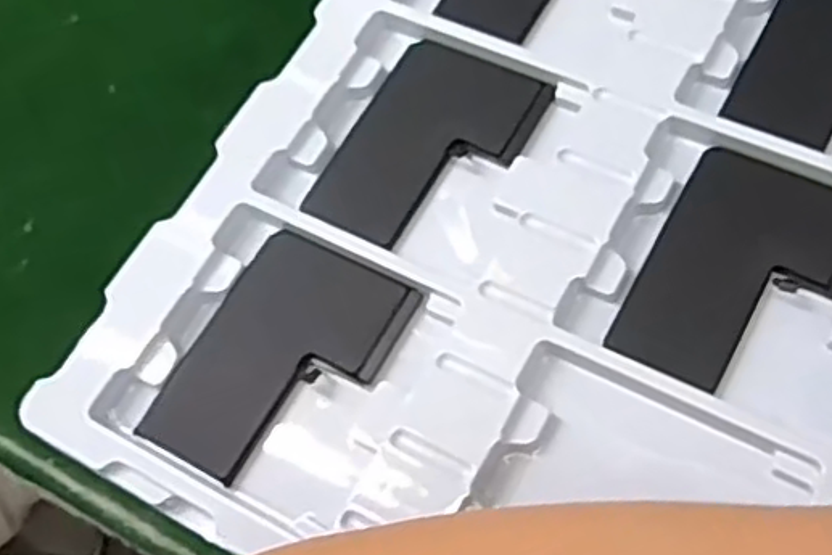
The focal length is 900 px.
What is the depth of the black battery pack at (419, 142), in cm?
34.9
